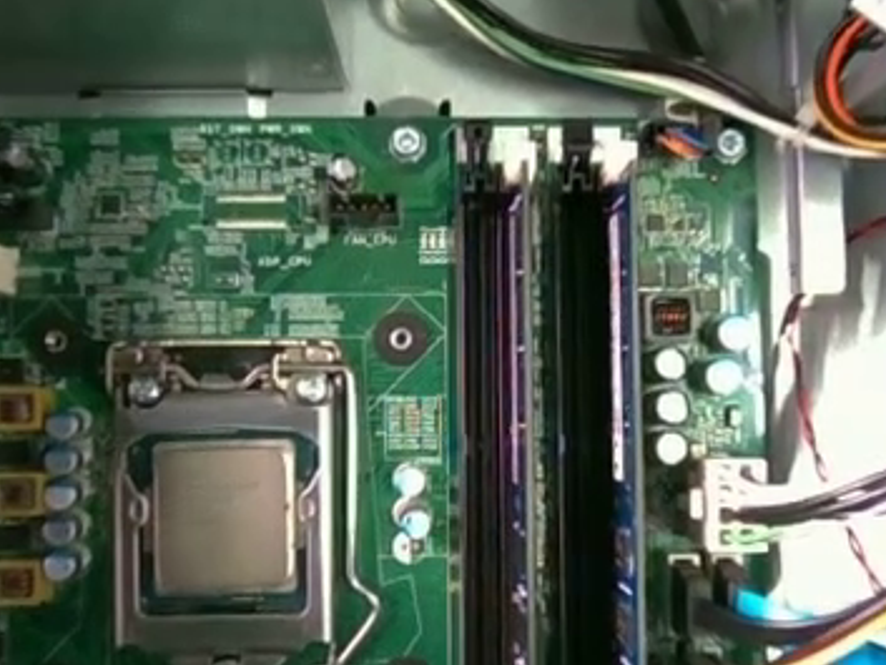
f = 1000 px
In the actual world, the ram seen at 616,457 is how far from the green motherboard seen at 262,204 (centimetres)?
Somewhere around 9.5 centimetres.
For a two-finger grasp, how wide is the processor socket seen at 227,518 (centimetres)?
3.0 centimetres wide.
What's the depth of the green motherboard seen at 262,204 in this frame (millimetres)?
About 221 millimetres.
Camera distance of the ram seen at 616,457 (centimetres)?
Somewhere near 20.3 centimetres.
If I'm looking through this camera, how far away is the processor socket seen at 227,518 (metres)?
About 0.211 metres from the camera.
